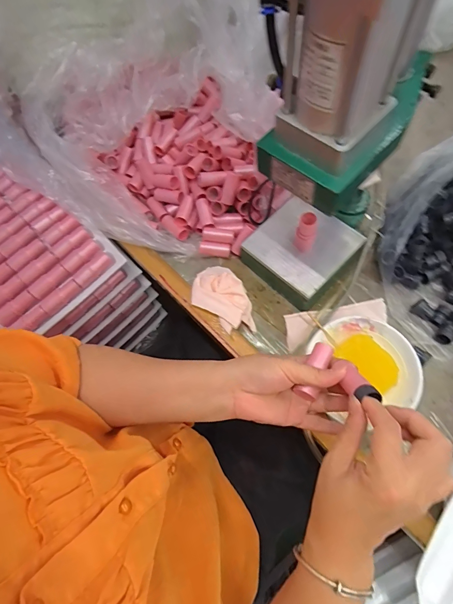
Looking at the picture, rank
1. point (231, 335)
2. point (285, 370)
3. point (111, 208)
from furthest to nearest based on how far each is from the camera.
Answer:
point (111, 208) → point (231, 335) → point (285, 370)

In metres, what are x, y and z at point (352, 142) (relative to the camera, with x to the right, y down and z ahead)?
(0.099, -0.125, 0.271)

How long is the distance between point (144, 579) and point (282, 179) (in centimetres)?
32.9

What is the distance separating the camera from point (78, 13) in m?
0.597

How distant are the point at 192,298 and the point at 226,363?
0.507ft

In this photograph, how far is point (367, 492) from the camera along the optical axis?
0.801 ft

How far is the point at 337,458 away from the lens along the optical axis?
0.275 metres

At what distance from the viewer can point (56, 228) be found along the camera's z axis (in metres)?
0.517

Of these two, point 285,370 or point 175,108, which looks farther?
point 175,108

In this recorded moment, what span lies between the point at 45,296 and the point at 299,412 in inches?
14.92

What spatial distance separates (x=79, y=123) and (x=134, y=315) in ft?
1.091

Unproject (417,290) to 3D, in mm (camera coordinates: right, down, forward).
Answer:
(264, -16, 475)

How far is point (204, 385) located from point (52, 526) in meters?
0.165

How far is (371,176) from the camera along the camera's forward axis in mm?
337

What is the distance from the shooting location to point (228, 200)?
515 mm

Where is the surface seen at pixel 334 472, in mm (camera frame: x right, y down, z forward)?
(85, 134, 270)

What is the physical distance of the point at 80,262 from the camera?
49.4 centimetres

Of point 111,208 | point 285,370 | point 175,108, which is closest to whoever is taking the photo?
point 285,370

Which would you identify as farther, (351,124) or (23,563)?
(351,124)

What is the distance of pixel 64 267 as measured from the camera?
19.46 inches

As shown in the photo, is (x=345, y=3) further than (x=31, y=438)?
No

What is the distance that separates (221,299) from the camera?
0.470m

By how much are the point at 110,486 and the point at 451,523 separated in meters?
0.313
